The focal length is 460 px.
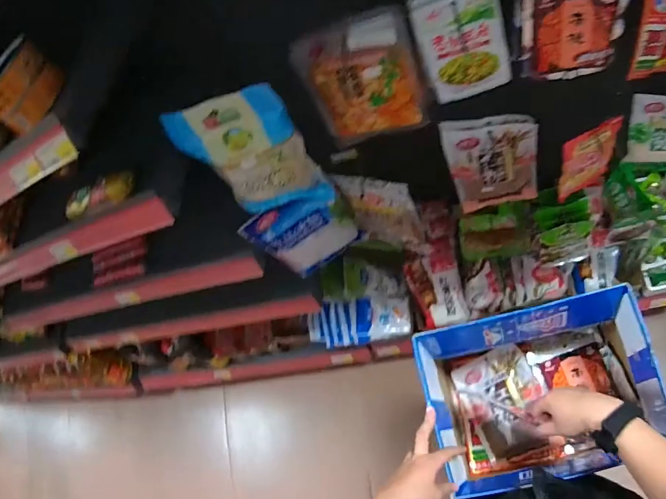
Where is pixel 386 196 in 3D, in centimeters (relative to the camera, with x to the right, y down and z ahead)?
(7.7, -7.7, 65.8)

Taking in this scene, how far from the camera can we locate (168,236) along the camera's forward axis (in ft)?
2.432

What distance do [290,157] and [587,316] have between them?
1.517ft

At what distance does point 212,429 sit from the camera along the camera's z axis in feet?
4.789

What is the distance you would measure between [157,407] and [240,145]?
1.358 metres

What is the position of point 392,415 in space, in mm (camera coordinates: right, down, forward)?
(152, 457, 1188)

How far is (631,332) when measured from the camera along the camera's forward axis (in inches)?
20.13

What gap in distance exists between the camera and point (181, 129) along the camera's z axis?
20.12 inches

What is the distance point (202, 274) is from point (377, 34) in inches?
18.63

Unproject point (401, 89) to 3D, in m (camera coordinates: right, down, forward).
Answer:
(0.078, -0.199, 0.536)

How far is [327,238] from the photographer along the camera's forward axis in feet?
2.729

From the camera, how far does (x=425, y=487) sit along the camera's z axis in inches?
17.88

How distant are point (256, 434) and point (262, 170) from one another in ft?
3.511

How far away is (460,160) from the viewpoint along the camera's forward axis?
0.665 metres

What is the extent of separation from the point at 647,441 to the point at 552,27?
1.564 feet

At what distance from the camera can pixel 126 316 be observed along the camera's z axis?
116.5 cm

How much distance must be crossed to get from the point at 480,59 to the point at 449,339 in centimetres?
38.5

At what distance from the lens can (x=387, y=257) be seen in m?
1.193
